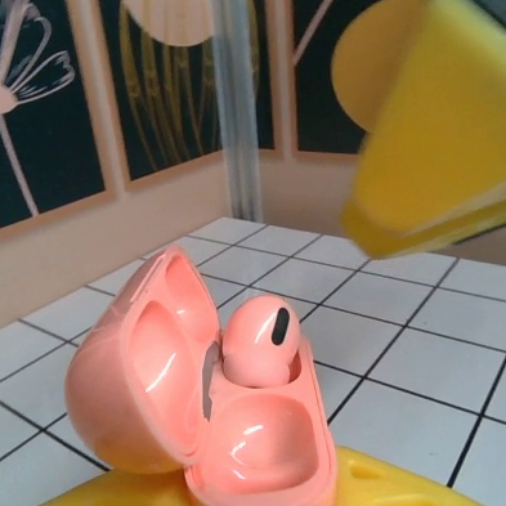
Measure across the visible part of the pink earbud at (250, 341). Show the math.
Actual size ~ 1.6 cm
Endpoints: (222, 341), (299, 341)
Size in pixels = 299 - 222 = 77 px
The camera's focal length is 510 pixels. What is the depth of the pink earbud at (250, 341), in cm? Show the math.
Depth = focal length * actual size / size in pixels = 510 * 1.6 / 77 = 10.6 cm
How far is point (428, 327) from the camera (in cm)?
52.1
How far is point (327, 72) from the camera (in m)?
0.737
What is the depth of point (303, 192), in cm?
84.1
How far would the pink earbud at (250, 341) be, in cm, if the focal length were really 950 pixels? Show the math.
Depth = focal length * actual size / size in pixels = 950 * 1.6 / 77 = 19.7 cm
